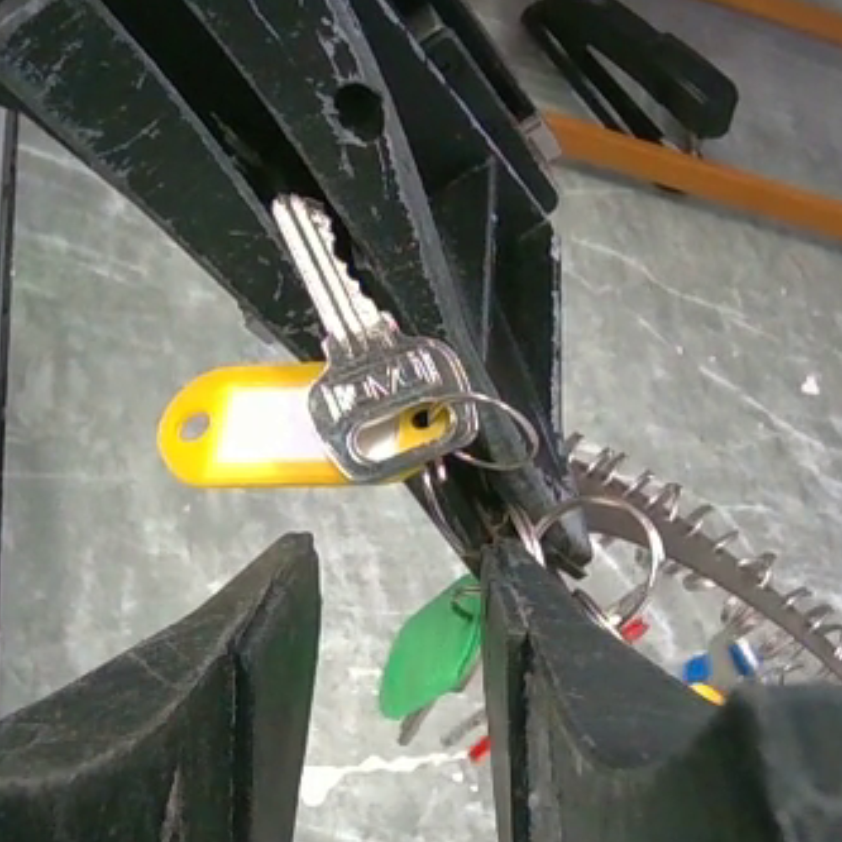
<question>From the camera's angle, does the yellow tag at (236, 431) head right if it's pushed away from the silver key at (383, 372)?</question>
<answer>no</answer>
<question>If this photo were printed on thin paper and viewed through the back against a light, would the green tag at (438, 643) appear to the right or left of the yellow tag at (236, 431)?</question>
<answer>left</answer>
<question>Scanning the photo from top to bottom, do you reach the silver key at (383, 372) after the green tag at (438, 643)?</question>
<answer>no</answer>
